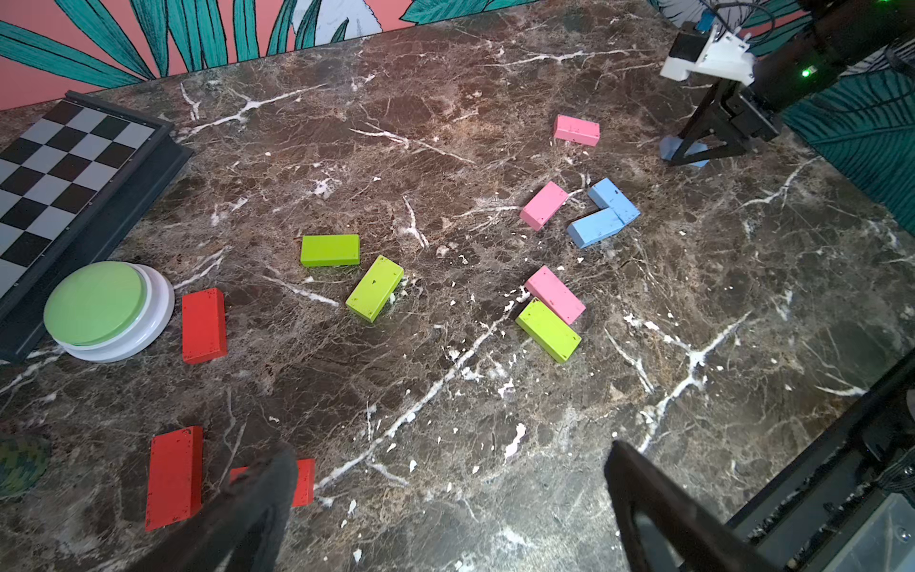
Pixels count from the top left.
1. Suppose a caption reads 'the round green-topped button @ x=93, y=304 appears on the right side of the paired pink block @ x=541, y=284'. Is the caption correct?
no
2. Which is horizontally closer to the right edge of the image, the round green-topped button @ x=93, y=304 or the paired lime green block @ x=538, y=320?
the paired lime green block
3. In the camera image, with column numbers increasing rightward, does the red block @ x=176, y=455 have a larger or smaller column number than the gripper?
smaller
4. Measuring the gap starting at the paired lime green block @ x=538, y=320 and ending at the gripper, which direction would the ruler point, from the camera's view, right or left?
left
5. If the wrist camera rolled 180 degrees about its lens axis, on which side of the paired pink block @ x=541, y=284 would the red block @ x=176, y=455 appear, right or left?
right
